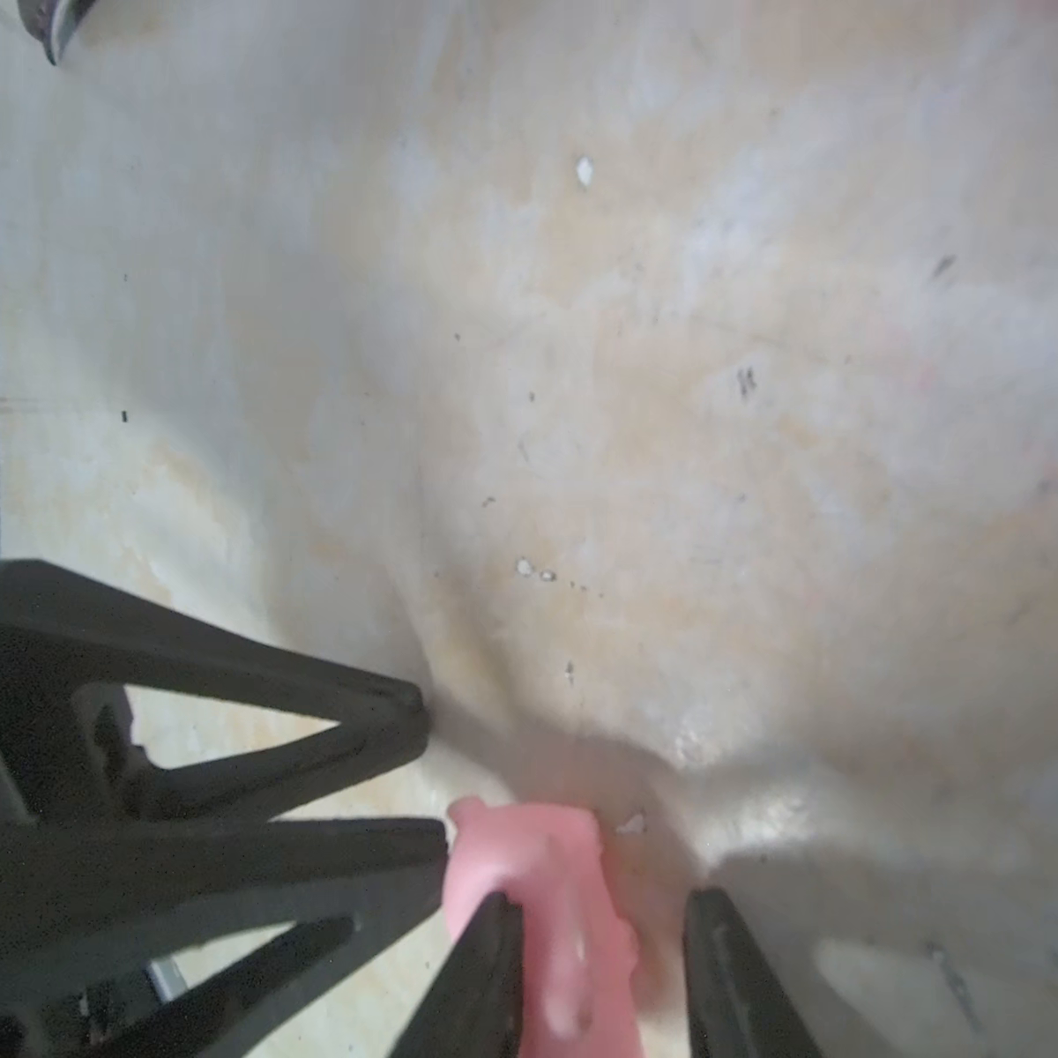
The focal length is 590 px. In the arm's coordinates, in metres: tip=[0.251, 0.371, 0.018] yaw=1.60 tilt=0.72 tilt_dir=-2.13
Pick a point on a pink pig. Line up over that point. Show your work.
Pink pig: pixel (529, 850)
Spot straight below the gripper: (641, 897)
Offset right in the image ≈ -0.011 m
Offset up in the image ≈ 0.010 m
Image right, in the arm's axes = (cos(yaw), sin(yaw)) = (cos(1.60), sin(1.60)) = (-0.029, 1.000)
Image up, in the arm's axes = (-sin(yaw), cos(yaw)) = (-1.000, -0.029)
Move = offset right × image right + offset up × image up = -0.011 × (-0.029, 1.000) + 0.010 × (-1.000, -0.029) = (-0.010, -0.011) m
Target = tip + move = (0.251, 0.371) + (-0.010, -0.011) = (0.241, 0.360) m
Length of the move = √((-0.010)² + (-0.011)²) = 0.015 m
Lined up before the move (within 0.02 m)? 0.015 < 0.02, so yes
